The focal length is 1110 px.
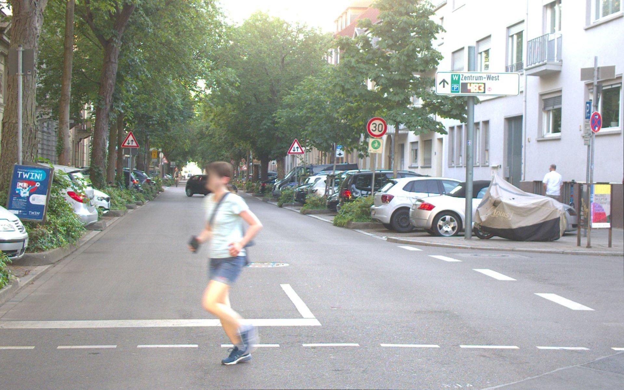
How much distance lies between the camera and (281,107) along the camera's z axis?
65121 millimetres

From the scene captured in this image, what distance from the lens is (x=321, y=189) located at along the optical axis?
46.4 meters

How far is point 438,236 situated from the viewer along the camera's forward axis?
977 inches

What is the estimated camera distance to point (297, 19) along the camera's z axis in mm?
65877

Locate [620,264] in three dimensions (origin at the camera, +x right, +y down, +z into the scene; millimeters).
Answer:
(5102, 1195, 18292)

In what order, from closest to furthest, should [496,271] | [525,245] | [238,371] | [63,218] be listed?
1. [238,371]
2. [496,271]
3. [63,218]
4. [525,245]

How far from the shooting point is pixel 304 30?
64242 mm

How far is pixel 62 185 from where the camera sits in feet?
62.5

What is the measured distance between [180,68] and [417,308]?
34.0 meters

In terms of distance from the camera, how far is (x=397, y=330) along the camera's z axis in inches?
414

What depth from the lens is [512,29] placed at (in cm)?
4064

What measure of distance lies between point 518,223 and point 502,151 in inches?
722

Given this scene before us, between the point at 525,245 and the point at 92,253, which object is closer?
the point at 92,253

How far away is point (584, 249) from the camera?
69.9 ft

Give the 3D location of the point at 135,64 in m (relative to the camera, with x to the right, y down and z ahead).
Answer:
(-5.79, -4.15, 36.85)

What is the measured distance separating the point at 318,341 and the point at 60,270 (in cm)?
733

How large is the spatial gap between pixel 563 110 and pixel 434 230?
8.96 meters

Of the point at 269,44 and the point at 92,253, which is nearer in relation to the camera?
the point at 92,253

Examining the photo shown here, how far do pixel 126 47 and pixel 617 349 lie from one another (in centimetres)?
2859

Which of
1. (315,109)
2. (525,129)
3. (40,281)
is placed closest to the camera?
(40,281)

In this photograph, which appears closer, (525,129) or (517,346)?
(517,346)

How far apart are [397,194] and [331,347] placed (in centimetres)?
1913

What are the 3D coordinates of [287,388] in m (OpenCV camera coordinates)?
(-0.16, 1.37, 7.74)
